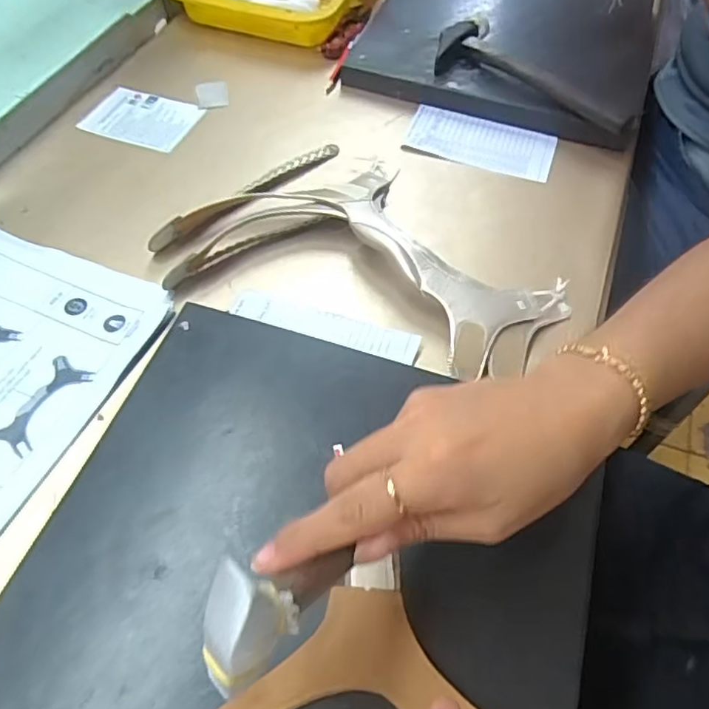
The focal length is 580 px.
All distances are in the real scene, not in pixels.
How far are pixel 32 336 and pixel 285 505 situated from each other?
0.232 m

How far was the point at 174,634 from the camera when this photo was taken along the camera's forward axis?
307 millimetres

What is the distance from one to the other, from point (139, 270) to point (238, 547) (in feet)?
0.835

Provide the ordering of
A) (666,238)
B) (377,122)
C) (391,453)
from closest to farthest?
1. (391,453)
2. (377,122)
3. (666,238)

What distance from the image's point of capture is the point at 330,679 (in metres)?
0.283

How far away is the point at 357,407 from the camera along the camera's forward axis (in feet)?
1.236

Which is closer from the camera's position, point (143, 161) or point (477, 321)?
point (477, 321)

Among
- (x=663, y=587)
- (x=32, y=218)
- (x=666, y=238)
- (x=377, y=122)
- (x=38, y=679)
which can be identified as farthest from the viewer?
(x=666, y=238)

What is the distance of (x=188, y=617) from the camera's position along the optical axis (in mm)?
311

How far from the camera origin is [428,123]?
57.8cm

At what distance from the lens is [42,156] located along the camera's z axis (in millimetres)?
545

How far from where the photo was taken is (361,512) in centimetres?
21.9

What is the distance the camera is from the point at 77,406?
405 millimetres

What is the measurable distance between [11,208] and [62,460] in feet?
0.824

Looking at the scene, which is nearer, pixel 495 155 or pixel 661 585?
pixel 661 585

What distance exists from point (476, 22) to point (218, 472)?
519mm

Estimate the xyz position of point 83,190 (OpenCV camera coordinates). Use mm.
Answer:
(-234, -143, 532)

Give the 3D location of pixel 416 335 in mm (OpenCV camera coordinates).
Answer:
(47, -14, 429)

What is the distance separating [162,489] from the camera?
1.145ft

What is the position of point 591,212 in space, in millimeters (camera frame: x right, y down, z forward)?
(213, -127, 507)

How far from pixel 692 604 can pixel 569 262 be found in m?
0.272

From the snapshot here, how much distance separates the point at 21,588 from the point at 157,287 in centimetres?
22.5

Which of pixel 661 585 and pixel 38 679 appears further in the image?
pixel 661 585
